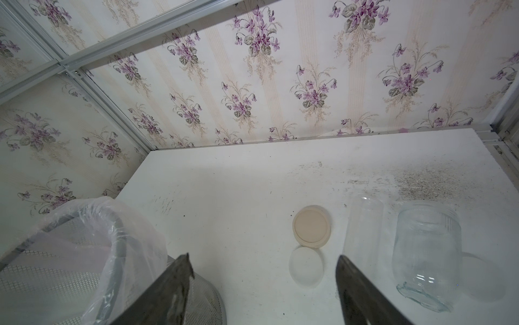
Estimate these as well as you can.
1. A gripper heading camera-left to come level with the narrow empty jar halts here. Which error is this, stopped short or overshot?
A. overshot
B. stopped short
A
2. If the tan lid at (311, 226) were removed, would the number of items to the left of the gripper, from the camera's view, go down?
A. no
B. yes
A
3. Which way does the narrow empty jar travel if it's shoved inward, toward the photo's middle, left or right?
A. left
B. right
A
